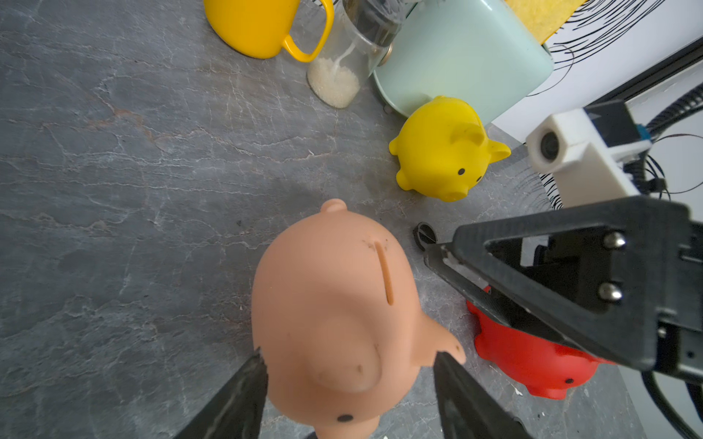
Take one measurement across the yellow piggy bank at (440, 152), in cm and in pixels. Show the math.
Real size: about 10.9 cm
Opposite edges: (408, 118), (472, 187)
Size in the image = sqrt((472 - 408)^2 + (187 - 118)^2) = 94 px
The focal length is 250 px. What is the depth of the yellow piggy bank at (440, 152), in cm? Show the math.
Distance = focal length * real size / size in the image = 250 * 10.9 / 94 = 29.0 cm
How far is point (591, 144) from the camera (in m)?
0.15
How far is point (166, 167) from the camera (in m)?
0.18
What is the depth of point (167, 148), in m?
0.19
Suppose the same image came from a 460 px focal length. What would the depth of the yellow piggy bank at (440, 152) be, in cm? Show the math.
Distance = focal length * real size / size in the image = 460 * 10.9 / 94 = 53.3 cm
